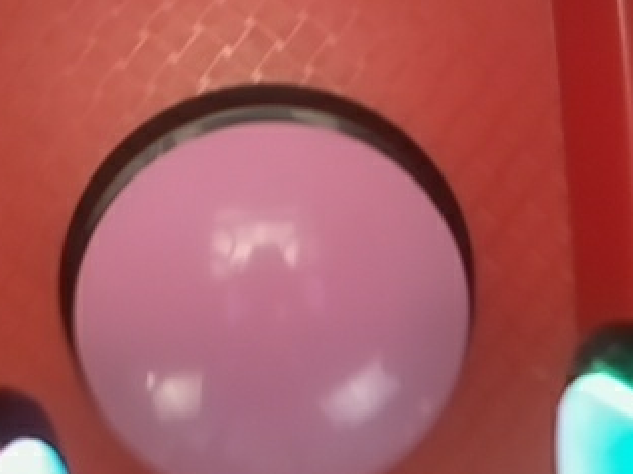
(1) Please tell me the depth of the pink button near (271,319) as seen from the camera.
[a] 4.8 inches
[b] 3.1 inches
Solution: [a] 4.8 inches
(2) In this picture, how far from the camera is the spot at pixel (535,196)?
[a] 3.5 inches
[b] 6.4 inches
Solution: [b] 6.4 inches
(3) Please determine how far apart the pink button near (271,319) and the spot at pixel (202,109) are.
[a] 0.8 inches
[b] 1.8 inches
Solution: [b] 1.8 inches
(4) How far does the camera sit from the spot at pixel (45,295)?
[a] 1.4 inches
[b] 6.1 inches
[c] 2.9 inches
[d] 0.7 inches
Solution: [b] 6.1 inches
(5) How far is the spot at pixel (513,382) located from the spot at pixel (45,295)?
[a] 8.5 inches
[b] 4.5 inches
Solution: [b] 4.5 inches
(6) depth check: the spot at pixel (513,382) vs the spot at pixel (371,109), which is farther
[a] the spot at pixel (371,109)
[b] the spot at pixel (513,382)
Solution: [b] the spot at pixel (513,382)
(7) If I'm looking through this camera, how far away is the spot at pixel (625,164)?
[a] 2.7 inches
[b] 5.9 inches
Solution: [b] 5.9 inches
